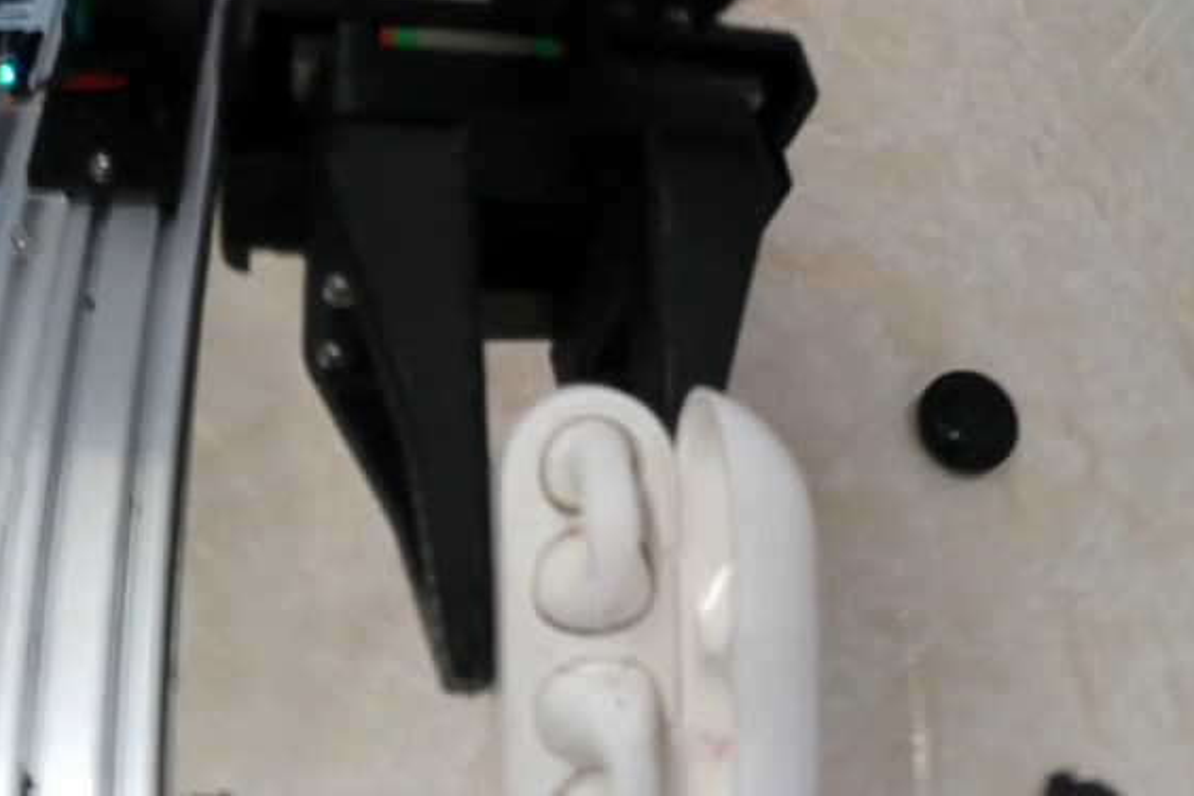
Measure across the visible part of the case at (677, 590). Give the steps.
Actual span ~ 3.9 cm
Endpoints: (496, 590), (816, 590)
Apparent span = 816 - 496 = 320 px
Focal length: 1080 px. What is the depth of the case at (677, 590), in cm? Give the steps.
Distance from the camera = focal length * actual span / apparent span = 1080 * 3.9 / 320 = 13.2 cm
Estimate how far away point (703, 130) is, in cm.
16.6
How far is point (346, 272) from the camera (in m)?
0.148
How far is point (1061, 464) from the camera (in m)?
0.500
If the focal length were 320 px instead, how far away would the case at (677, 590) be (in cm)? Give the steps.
Distance from the camera = focal length * actual span / apparent span = 320 * 3.9 / 320 = 3.9 cm
